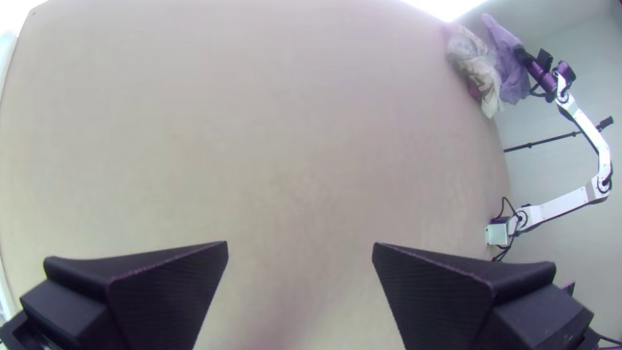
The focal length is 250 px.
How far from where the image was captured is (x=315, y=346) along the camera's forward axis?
0.262 meters

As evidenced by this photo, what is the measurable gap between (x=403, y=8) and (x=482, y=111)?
38.0 centimetres

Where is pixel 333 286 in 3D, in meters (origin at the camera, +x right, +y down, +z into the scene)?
(0.029, 0.140, 0.288)

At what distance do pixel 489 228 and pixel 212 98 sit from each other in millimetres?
668

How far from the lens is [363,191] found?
33.4 cm

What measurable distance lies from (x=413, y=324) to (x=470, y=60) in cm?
72.2

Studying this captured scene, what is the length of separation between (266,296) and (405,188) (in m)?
0.263

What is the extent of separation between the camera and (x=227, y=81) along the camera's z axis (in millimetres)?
273

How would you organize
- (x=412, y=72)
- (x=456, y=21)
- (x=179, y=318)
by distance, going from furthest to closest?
(x=456, y=21) > (x=412, y=72) > (x=179, y=318)

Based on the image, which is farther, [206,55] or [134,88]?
[206,55]

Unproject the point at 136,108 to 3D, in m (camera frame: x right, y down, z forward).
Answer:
(-0.193, -0.077, 0.218)

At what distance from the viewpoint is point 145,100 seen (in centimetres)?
22.4

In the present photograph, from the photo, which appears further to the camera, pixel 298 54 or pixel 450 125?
pixel 450 125

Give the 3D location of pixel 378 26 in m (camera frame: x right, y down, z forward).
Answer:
(0.145, -0.314, 0.437)

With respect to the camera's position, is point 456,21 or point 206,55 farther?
point 456,21

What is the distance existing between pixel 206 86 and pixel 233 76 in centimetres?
3.7

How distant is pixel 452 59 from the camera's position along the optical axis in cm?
54.3

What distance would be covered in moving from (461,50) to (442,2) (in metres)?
0.496

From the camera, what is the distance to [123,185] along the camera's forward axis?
20.1 centimetres

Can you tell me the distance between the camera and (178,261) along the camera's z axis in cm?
6.5

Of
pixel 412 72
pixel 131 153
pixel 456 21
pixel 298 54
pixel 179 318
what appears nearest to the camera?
pixel 179 318

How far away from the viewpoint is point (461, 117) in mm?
524

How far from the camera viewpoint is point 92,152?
0.614ft
